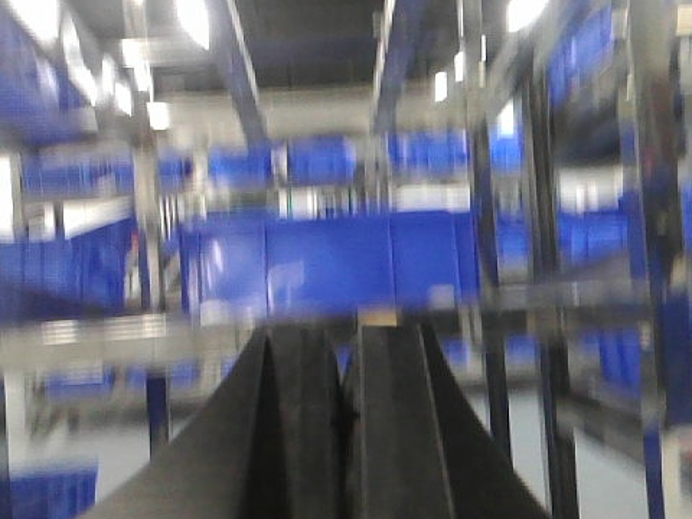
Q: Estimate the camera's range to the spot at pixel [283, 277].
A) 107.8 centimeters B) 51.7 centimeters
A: A
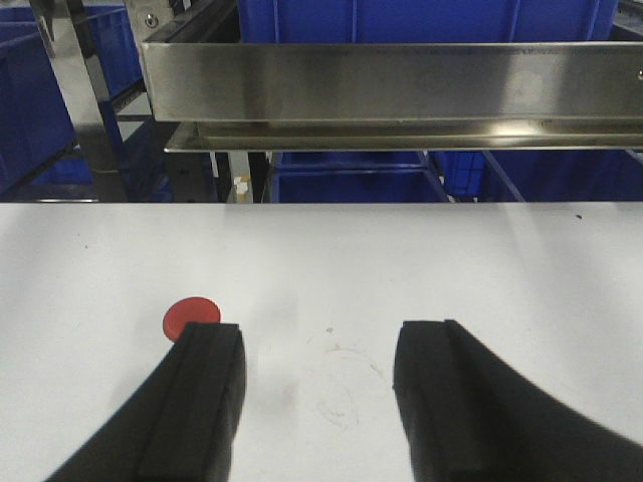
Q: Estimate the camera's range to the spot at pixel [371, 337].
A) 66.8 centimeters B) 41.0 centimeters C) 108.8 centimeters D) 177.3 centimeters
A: B
